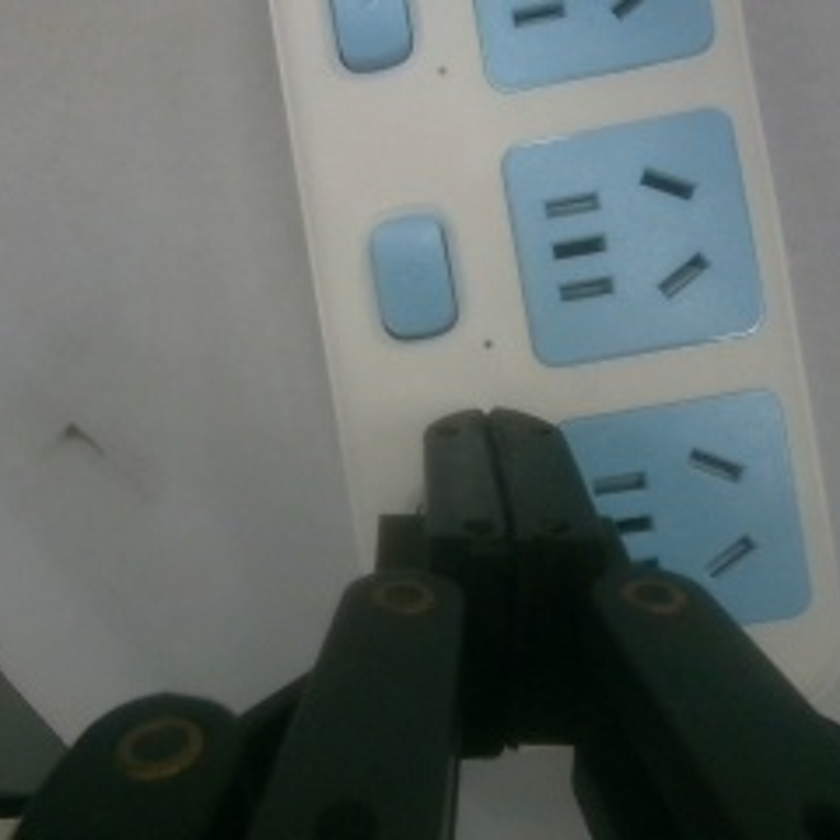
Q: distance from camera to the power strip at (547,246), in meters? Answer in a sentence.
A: Relative to the camera, the power strip at (547,246) sits at a depth of 0.113 meters.
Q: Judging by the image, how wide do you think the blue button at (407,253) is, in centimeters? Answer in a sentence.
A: The blue button at (407,253) is approximately 1.2 centimeters in width.
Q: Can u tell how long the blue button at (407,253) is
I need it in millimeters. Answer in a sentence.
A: Along its longest axis, the blue button at (407,253) measures 18 millimeters.
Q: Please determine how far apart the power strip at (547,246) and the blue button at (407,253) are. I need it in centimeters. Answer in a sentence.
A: The Euclidean distance from the power strip at (547,246) to the blue button at (407,253) measures 2.1 centimeters.
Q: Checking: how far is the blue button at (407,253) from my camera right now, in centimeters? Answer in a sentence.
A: Measured from the camera, the blue button at (407,253) is 11.4 centimeters away.
